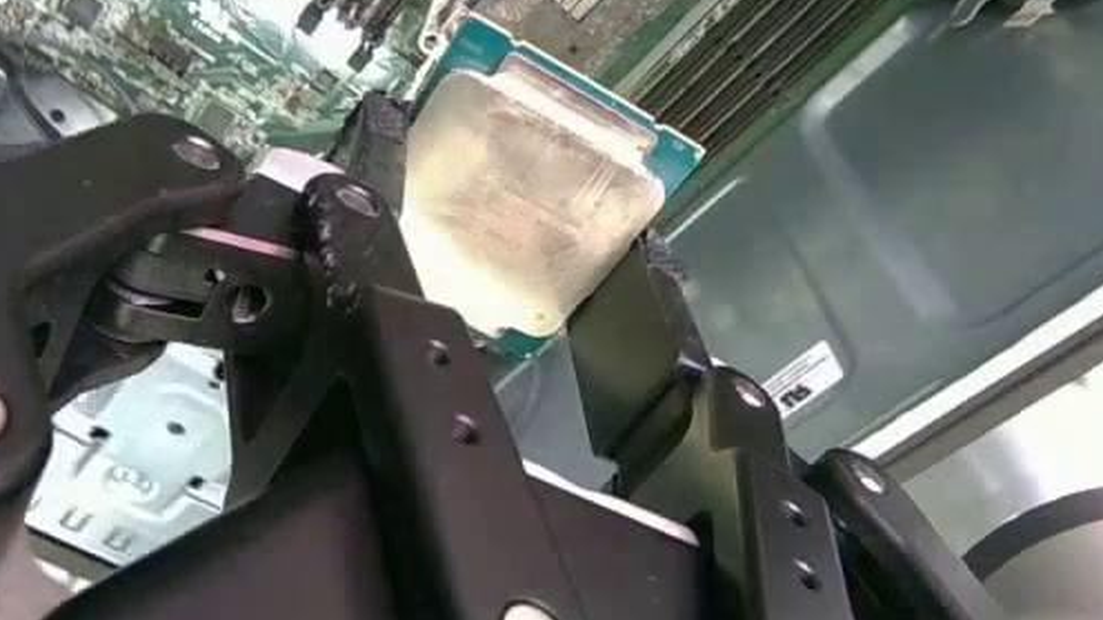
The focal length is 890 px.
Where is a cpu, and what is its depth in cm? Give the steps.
Location: (521, 194)
Edge pixels: (410, 112), (616, 260)
Apparent size = √((616 - 410)² + (260 - 112)²) = 254 px
Real size ≈ 4.3 cm
Depth = focal length × real size / apparent size = 890 × 4.3 / 254 = 15.1 cm
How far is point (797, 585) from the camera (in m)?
0.082
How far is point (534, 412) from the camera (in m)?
0.360
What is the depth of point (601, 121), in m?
0.139
